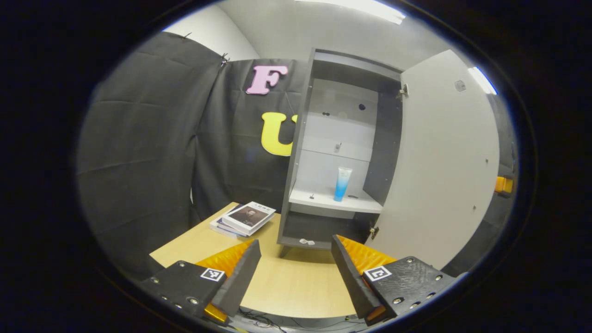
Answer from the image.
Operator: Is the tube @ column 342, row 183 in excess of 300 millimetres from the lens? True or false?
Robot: true
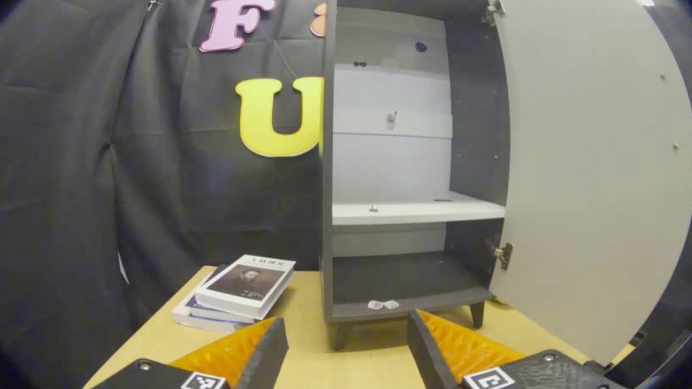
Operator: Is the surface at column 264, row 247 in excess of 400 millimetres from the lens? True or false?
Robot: true
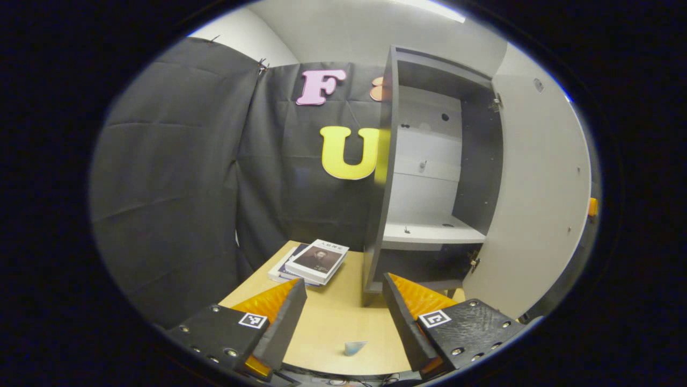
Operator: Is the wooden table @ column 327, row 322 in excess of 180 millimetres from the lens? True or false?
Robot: true
